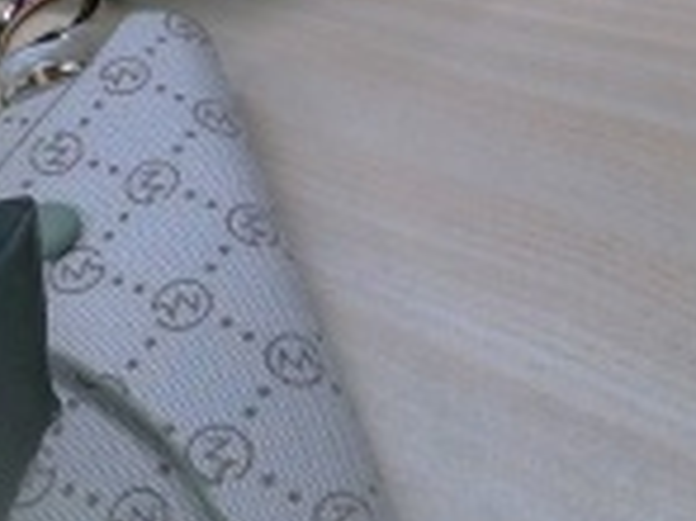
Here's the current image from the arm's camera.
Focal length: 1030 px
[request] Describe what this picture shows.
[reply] A pale bag-like item with a repeating pattern of circled emblems and dots lies on a light wood-grain surface, with shiny metal hardware at the top left and a dark green object at the left edge.
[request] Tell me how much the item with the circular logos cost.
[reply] Can't tell from the photo.
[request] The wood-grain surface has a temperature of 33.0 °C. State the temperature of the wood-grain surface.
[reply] The wood-grain surface is at 33.0 °C.
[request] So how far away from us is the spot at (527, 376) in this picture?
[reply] Around 161 mm.
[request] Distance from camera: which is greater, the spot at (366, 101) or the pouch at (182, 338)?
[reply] The spot at (366, 101) is the farther one.
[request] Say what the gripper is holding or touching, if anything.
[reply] Possibly touching the patterned item; contact is unclear.
